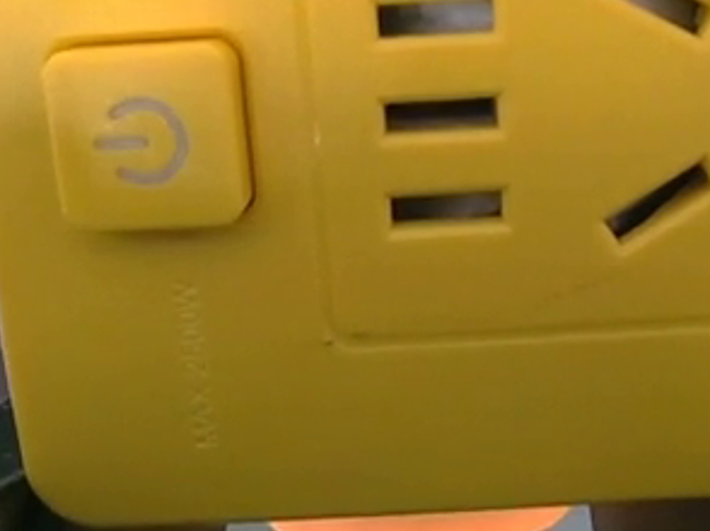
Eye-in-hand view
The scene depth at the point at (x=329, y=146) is 6.5 cm.
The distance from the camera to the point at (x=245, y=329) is 7.0 cm.
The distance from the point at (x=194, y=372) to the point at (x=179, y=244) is 1.0 cm.
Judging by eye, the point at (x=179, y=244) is 6.9 cm from the camera.
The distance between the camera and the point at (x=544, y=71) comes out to 6.2 cm.
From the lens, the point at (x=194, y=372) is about 7.2 cm away.
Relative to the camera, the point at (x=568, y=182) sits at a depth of 6.5 cm.
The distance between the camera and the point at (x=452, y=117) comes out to 6.4 cm.
